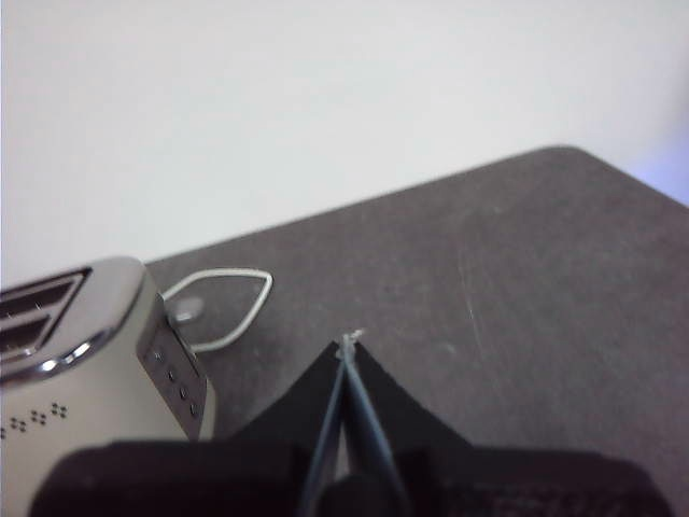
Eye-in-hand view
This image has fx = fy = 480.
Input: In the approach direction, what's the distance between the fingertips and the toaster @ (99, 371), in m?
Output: Approximately 0.155 meters
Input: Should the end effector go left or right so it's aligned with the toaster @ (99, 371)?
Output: Left
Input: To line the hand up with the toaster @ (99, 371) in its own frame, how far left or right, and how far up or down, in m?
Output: Left 0.165 meters, down 0.112 meters
